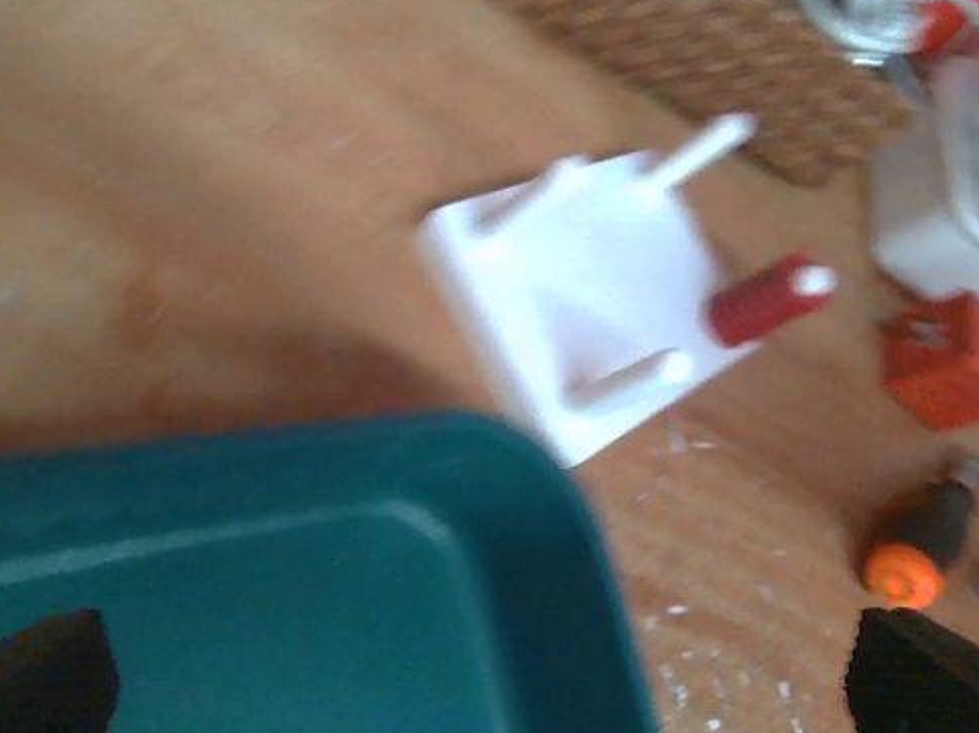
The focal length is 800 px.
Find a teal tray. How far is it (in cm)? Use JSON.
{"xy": [368, 622], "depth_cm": 26.6}
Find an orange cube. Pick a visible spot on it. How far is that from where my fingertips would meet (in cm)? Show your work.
Where the fingertips would meet: pixel (480, 651), depth: about 9.5 cm
Orange cube: pixel (955, 362), depth: about 46.3 cm
Ahead = object depth - fingertip depth = 46.3 - 9.5 = 36.8 cm
Right of the fingertips: about 28.3 cm
Down from the fingertips: about -4.0 cm
Straight-line distance = sqrt(ahead^2 + right^2 + down^2) = sqrt(36.8^2 + 28.3^2 + (-4.0)^2) = 46.6 cm
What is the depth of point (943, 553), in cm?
40.8
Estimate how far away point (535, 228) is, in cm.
35.5
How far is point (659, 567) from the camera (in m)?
0.349
